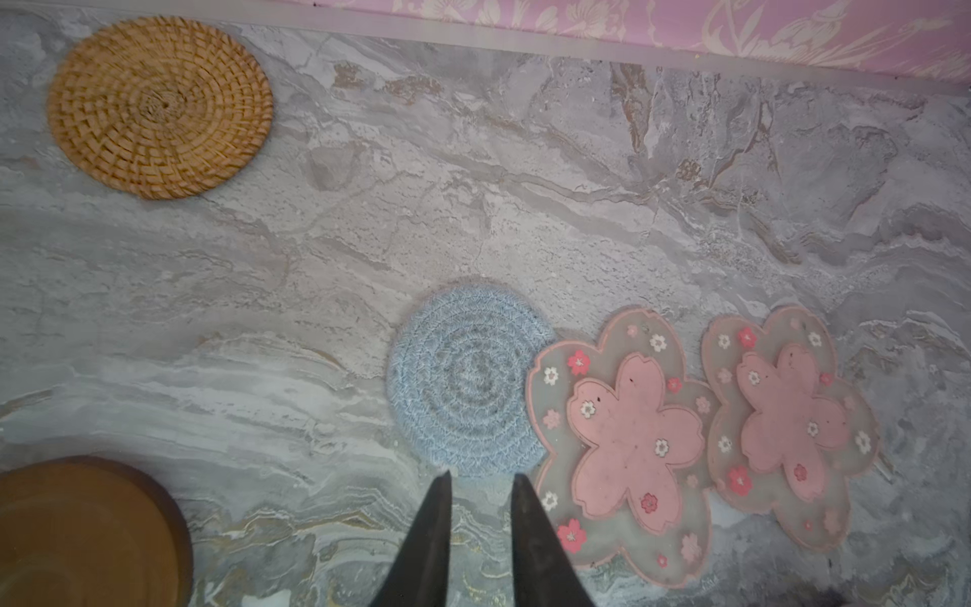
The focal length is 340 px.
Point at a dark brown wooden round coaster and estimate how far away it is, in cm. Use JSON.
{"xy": [84, 530], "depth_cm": 14.9}
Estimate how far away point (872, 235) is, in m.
0.30
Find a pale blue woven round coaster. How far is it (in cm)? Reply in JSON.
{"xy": [468, 378], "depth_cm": 20.2}
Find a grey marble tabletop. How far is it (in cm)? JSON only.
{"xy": [578, 210], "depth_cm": 24.1}
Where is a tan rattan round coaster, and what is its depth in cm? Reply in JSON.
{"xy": [160, 107], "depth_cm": 19.4}
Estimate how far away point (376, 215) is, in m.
0.21
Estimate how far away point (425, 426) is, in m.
0.19
